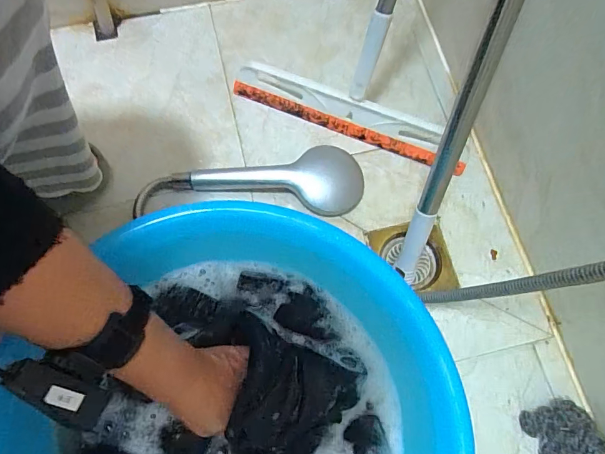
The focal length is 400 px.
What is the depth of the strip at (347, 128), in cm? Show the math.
Opposite edges: (233, 86), (433, 160)
Physical size ≈ 29.7 cm
Size in pixels = sqrt((433 - 233)^2 + (160 - 86)^2) = 213 px
Depth = focal length * physical size / size in pixels = 400 * 29.7 / 213 = 55.8 cm
